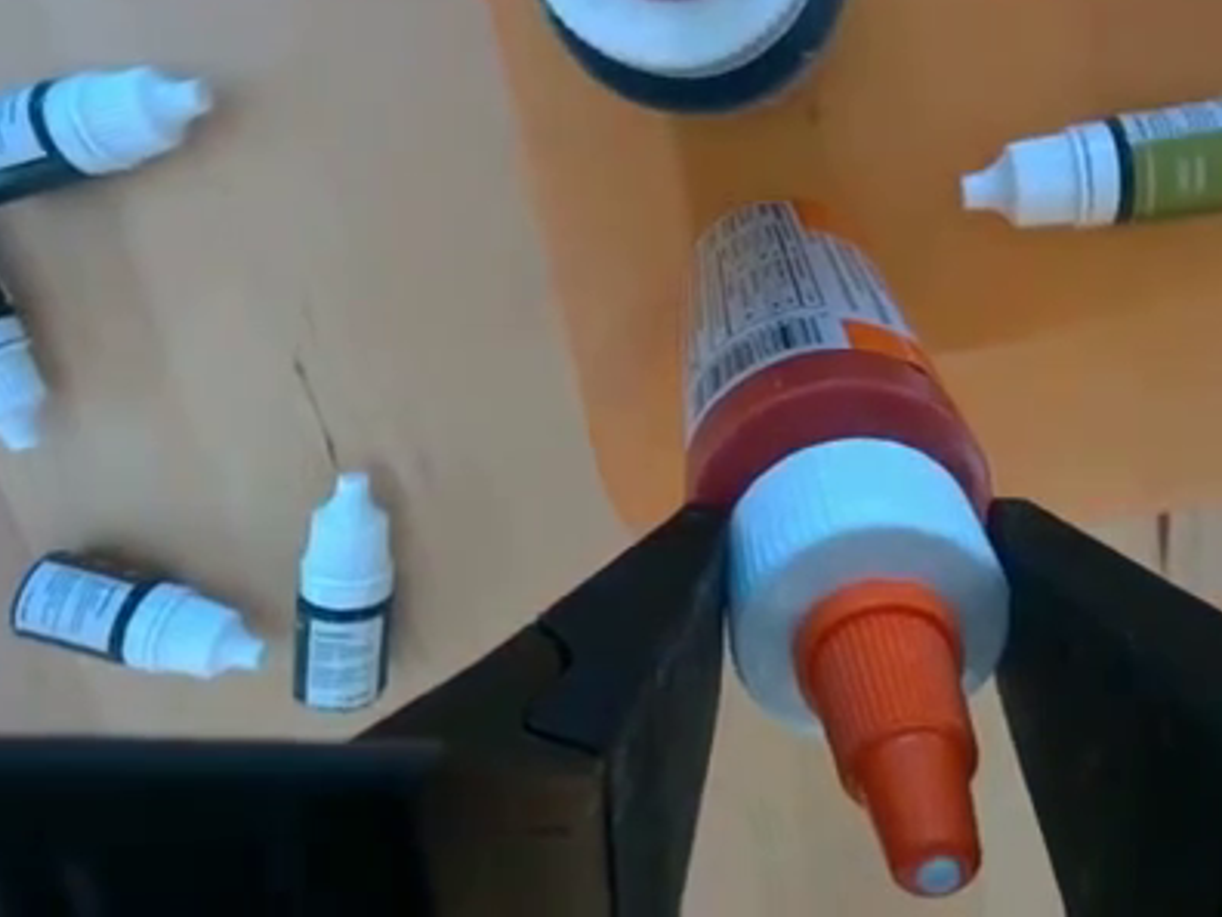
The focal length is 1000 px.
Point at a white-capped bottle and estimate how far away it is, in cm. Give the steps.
Position in the image: (350, 563)
Edge pixels: (337, 709), (354, 472)
Apparent size = √((354 - 337)² + (709 - 472)²) = 238 px
Real size ≈ 4.8 cm
Distance from the camera = focal length · real size / apparent size = 1000 · 4.8 / 238 = 20.2 cm
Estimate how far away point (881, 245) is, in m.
0.19
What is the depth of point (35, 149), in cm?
17.5
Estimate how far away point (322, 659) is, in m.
0.20
